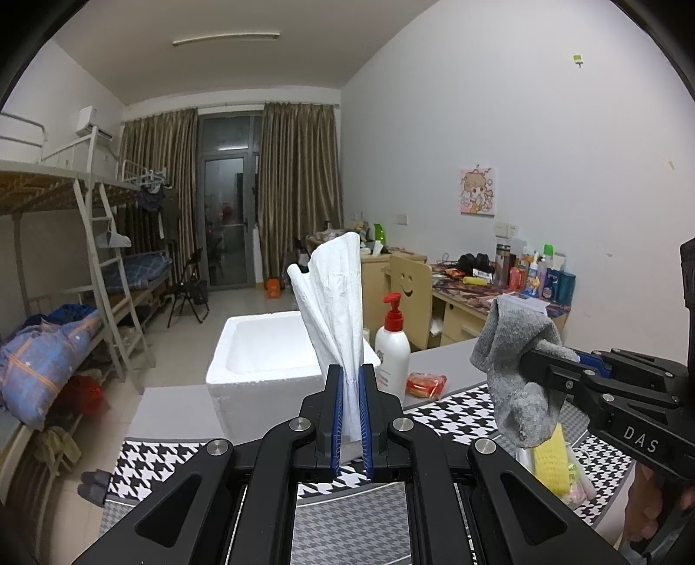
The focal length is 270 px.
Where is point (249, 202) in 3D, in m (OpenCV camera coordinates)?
(-1.434, -1.430, 3.448)

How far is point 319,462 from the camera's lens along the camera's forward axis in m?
0.068

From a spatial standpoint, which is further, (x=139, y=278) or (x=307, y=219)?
(x=307, y=219)

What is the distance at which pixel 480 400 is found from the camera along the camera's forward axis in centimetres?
42.9

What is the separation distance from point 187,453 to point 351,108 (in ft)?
13.092

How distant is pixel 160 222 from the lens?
8.239ft

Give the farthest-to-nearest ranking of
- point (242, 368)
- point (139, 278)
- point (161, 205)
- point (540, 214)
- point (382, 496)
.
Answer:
1. point (161, 205)
2. point (139, 278)
3. point (540, 214)
4. point (242, 368)
5. point (382, 496)

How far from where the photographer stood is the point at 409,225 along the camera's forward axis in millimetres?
2237

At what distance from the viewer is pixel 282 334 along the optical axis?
0.389m

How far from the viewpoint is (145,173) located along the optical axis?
6.531ft

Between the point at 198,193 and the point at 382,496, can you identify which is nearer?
the point at 382,496

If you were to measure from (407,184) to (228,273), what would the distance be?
280.4 cm

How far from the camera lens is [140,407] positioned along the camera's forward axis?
357 millimetres

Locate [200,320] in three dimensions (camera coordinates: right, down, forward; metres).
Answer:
(-1.633, 0.188, 2.610)

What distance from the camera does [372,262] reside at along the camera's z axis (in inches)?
73.90

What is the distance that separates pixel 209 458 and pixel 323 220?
3889 millimetres

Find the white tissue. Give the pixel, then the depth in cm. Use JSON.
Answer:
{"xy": [334, 313], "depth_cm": 13.5}

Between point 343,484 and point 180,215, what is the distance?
3.734 meters
